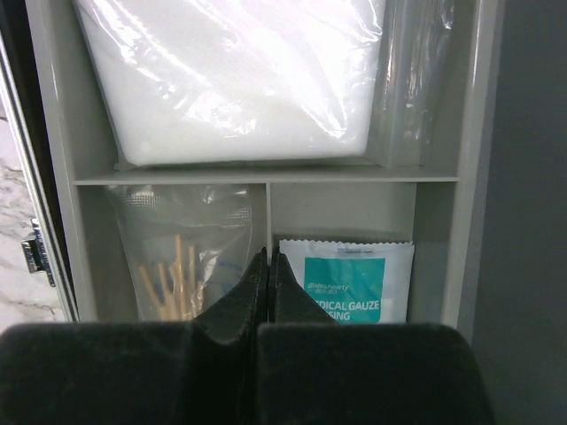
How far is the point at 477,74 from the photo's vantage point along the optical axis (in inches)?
4.37

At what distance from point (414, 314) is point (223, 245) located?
3.51 inches

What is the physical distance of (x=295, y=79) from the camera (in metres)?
0.112

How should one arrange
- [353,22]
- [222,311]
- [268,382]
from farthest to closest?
[353,22] → [222,311] → [268,382]

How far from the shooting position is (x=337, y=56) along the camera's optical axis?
0.111 metres

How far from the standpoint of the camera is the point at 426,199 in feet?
0.460

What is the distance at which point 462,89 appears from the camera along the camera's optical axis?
11.5 centimetres

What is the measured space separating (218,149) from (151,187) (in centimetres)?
3.6

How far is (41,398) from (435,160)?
0.138 metres

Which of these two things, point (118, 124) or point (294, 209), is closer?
point (118, 124)

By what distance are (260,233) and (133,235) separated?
53 millimetres

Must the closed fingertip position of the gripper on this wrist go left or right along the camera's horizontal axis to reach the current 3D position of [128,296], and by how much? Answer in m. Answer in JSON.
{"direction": "left", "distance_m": 0.062}

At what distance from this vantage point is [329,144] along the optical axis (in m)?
0.120

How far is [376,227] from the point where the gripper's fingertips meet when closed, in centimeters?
4.7

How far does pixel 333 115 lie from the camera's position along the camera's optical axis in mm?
116

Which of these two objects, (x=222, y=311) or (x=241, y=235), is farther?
(x=241, y=235)

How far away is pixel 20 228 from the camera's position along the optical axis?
0.779ft

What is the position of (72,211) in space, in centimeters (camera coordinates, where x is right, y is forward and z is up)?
(-7.3, 11.8, 0.1)

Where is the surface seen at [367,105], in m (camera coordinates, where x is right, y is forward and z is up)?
(0.027, 0.117, 0.037)

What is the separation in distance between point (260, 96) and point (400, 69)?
60mm

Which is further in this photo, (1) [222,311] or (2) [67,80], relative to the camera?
(2) [67,80]

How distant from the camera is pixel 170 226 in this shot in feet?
0.468

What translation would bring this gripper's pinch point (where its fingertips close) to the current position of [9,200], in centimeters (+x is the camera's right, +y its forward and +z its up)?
(-18.0, 8.2, 2.9)

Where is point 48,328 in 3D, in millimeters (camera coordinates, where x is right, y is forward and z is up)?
(-23, 34, -11)

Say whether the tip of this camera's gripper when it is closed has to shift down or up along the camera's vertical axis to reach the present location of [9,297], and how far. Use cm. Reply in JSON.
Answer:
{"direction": "down", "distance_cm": 4.0}

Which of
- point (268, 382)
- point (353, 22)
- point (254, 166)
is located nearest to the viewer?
point (268, 382)

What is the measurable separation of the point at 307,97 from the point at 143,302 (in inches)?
4.40
